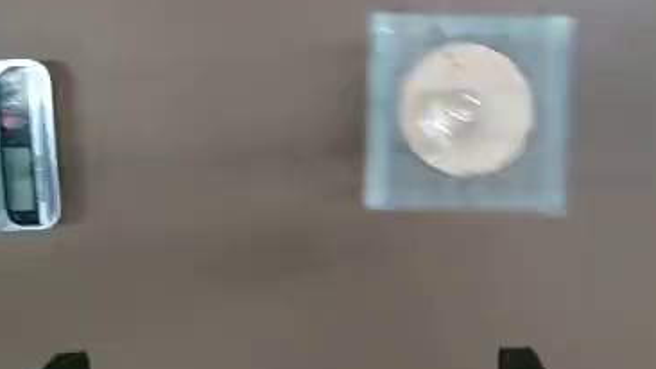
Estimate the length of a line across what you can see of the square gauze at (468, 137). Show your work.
Real span ≈ 12.8 cm
Endpoints: (466, 211), (472, 12)
Span in pixels = √((472 − 466)² + (211 − 12)²) = 199 px
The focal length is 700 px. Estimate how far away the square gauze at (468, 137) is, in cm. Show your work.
Distance from the camera = focal length × real span / span in pixels = 700 × 12.8 / 199 = 45.0 cm
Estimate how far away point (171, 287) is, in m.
0.611
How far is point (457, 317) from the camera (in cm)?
57.8
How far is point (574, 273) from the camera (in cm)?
56.3
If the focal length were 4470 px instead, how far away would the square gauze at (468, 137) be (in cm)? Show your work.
Distance from the camera = focal length × real span / span in pixels = 4470 × 12.8 / 199 = 287.5 cm
